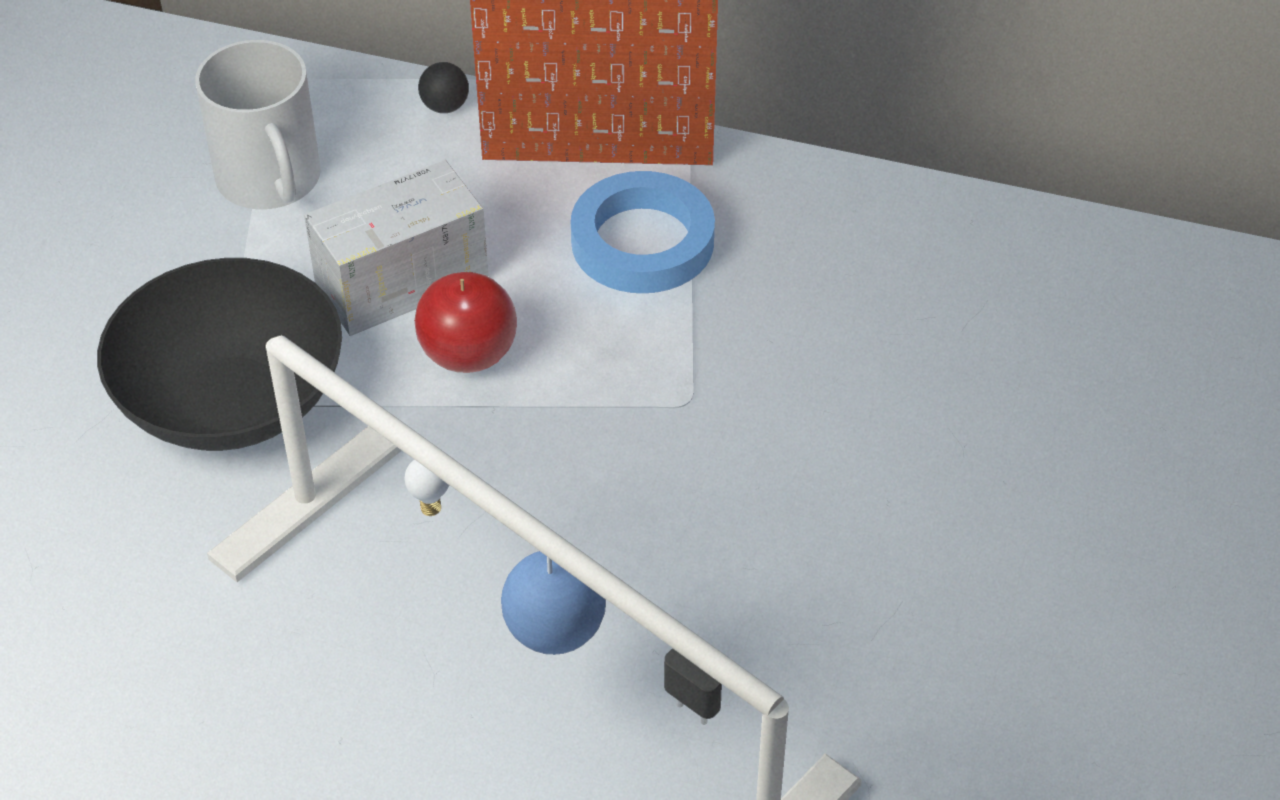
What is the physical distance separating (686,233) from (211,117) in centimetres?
38.4

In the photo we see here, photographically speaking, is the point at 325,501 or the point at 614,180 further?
the point at 614,180

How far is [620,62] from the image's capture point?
68.68 inches

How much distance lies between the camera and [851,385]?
1668mm

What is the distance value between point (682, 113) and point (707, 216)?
93mm

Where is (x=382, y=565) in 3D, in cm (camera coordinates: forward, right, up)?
(155.8, -18.1, -11.6)

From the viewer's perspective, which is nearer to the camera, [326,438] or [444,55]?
[326,438]

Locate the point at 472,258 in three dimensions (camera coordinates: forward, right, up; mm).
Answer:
(1712, -129, 109)

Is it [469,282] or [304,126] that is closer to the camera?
[469,282]

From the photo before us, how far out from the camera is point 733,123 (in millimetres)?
2223

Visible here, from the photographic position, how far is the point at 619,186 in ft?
5.820

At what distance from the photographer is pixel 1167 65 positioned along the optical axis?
2011mm

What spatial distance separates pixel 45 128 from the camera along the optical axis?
73.19 inches

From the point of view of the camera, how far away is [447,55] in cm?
227.2

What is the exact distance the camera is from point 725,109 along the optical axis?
2.212 m

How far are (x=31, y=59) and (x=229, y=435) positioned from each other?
536 millimetres

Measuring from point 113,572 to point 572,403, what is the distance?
0.355 metres

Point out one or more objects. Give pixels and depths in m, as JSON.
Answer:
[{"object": "box", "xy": [395, 244], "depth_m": 1.657}]
